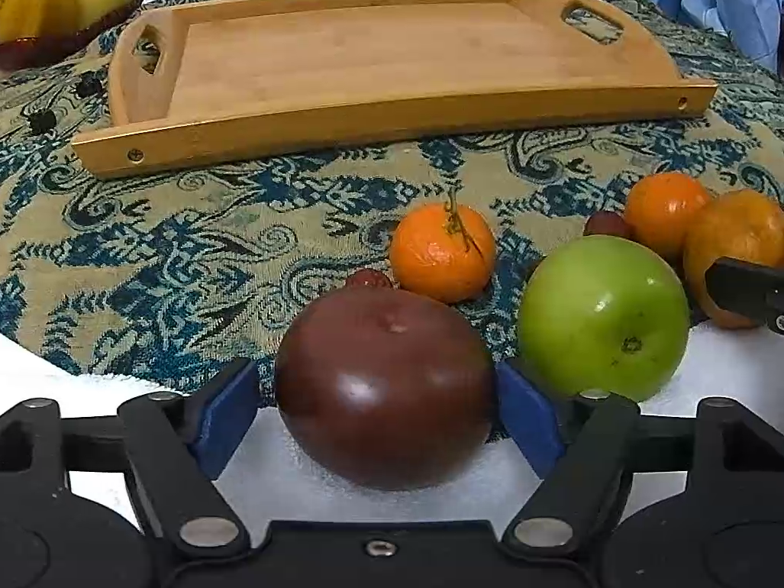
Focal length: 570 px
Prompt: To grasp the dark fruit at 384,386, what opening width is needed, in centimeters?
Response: roughly 5.7 centimeters

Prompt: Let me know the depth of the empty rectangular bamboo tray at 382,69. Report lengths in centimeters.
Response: Its depth is about 35.3 centimeters.

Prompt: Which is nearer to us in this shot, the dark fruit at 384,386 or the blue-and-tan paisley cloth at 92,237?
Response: The dark fruit is closer.

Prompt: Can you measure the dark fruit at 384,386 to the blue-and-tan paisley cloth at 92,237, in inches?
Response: 6.8 inches

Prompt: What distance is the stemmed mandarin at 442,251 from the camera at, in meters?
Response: That's 0.201 meters.

